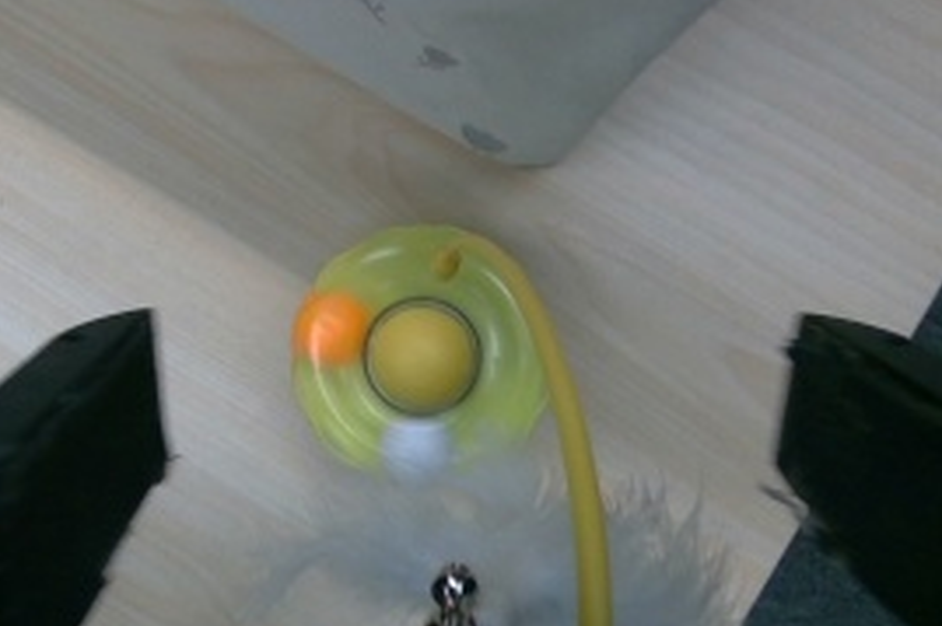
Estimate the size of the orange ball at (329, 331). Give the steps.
Physical size ~ 2.5 cm
Edges: (321, 365), (340, 291)
Apparent size = sqrt((340 - 321)**2 + (365 - 291)**2) = 76 px
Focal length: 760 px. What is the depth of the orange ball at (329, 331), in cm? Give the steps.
Depth = focal length * physical size / apparent size = 760 * 2.5 / 76 = 25.0 cm
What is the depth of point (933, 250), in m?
0.290
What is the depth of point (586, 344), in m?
0.294
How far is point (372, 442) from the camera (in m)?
0.244
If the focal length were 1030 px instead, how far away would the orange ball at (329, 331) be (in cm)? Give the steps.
Depth = focal length * physical size / apparent size = 1030 * 2.5 / 76 = 33.9 cm
